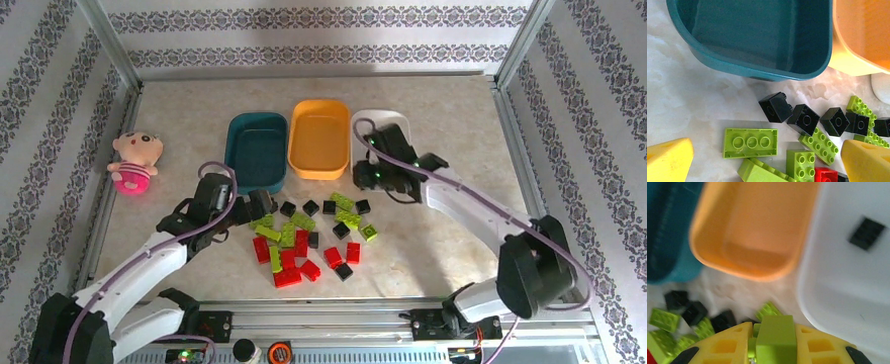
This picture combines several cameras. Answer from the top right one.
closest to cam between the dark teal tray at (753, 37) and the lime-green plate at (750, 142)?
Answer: The lime-green plate
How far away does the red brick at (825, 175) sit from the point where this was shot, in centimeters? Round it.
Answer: 20 centimeters
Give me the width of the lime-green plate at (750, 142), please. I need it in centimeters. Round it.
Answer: 3 centimeters
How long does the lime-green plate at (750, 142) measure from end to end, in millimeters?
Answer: 64 millimeters
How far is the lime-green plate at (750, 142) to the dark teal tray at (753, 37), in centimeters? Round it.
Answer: 14 centimeters
